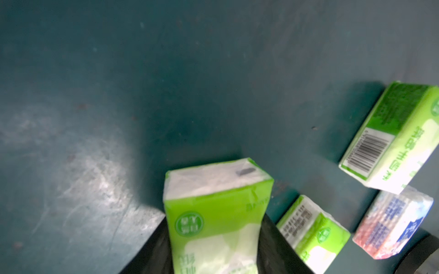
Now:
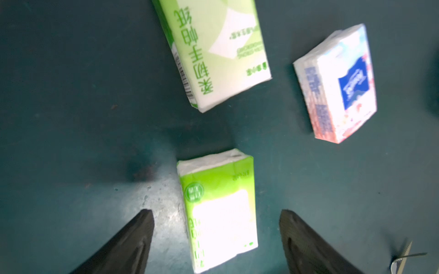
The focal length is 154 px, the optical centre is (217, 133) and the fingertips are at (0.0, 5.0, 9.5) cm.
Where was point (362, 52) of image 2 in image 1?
[424, 215]
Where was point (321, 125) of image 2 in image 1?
[370, 237]
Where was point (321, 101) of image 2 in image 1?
[387, 224]
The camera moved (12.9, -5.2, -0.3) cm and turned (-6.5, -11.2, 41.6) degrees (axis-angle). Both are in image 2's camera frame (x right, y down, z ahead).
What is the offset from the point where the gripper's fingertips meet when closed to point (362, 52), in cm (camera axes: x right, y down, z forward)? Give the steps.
In image 1: (424, 215)
Lens distortion: small
Without the rotation = (424, 215) rotated by (6.5, 11.2, -41.6) degrees = (540, -8)
Parallax in x = 540 - 362 = 178 px
Pixels from centre = 540 - 217 = 323 px
Depth = (focal length × move right - pixels from centre × move ahead) / parallax = (154 × 12.9 - 323 × (-0.3)) / 178 = (1986.6 - (-96.9)) / 178 = 2083.5 / 178 = 11.7 cm
Right of the camera ≈ 11.1 cm
Down from the camera ≈ -5.8 cm
From the fingertips = (right, down, depth) - fingertips = (11.1, -5.8, 11.7) - (0.0, 5.0, 9.5) = (11.1, -10.8, 2.2) cm
Between the fingers? no
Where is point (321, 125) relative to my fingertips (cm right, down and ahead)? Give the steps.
In image 1: (370, 237)
Lens distortion: small
Without the rotation = (370, 237) rotated by (6.5, 11.2, -41.6) degrees = (475, 72)
Parallax in x = 475 - 321 = 154 px
Pixels from centre = 475 - 217 = 258 px
Depth = (focal length × move right - pixels from centre × move ahead) / parallax = (154 × 12.9 - 258 × (-0.3)) / 154 = (1986.6 - (-77.4)) / 154 = 2064 / 154 = 13.4 cm
Right of the camera = (x - centre x) × depth / focal length = (321 - 217) × 13.4 / 154 = 9.0 cm
Down from the camera = (y - centre y) × depth / focal length = (125 - 133) × 13.4 / 154 = -0.7 cm
From the fingertips = (right, down, depth) - fingertips = (9.0, -0.7, 13.4) - (0.0, 5.0, 9.5) = (9.0, -5.7, 3.9) cm
Between the fingers? no
